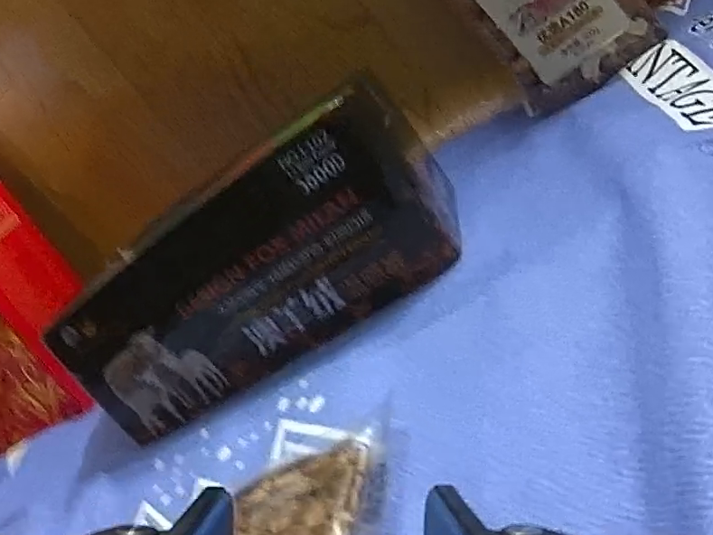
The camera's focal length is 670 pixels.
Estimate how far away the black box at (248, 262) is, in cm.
30.2
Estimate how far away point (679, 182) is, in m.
0.182
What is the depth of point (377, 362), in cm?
25.1
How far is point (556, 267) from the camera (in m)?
0.213
